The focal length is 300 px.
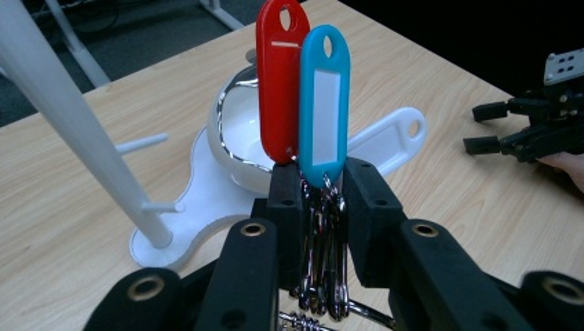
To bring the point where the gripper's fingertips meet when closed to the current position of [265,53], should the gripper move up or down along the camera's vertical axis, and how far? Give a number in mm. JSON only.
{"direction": "up", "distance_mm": 42}

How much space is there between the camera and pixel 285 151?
0.339 ft

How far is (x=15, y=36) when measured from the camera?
119mm

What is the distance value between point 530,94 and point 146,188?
49.5 cm

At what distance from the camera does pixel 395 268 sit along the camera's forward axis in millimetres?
73

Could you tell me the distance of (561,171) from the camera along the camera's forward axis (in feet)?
1.306

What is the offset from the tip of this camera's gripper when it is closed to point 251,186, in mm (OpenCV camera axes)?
(-48, 12, 167)

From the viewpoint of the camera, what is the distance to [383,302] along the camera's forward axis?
0.930 feet

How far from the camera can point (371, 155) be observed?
13.1 cm

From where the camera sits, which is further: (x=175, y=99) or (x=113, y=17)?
(x=113, y=17)

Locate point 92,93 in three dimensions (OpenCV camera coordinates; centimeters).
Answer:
(-27.4, -10.0, 40.8)

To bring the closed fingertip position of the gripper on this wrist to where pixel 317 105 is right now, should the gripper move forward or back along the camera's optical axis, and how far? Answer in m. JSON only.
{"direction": "back", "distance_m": 0.020}

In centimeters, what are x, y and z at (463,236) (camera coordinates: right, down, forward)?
(19.1, 7.9, 33.1)

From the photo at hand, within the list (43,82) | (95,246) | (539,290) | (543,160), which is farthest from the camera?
(543,160)

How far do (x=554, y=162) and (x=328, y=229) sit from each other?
399mm

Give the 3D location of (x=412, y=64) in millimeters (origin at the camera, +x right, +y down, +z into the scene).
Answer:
(206, -174, 511)

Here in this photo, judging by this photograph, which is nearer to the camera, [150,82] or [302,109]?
[302,109]

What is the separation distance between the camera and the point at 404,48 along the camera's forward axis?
1.754 ft

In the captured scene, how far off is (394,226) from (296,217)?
2.5 centimetres

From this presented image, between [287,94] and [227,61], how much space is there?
412mm

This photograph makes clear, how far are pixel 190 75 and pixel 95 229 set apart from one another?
9.92 inches

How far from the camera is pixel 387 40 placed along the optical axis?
546 mm

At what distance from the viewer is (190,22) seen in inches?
64.73

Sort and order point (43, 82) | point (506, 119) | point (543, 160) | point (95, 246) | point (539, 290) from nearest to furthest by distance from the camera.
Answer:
point (539, 290) → point (43, 82) → point (95, 246) → point (543, 160) → point (506, 119)

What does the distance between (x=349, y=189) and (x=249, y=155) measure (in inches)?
9.73

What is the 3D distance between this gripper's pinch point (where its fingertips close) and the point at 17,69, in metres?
0.136

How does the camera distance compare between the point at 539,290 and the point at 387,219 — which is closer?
the point at 539,290
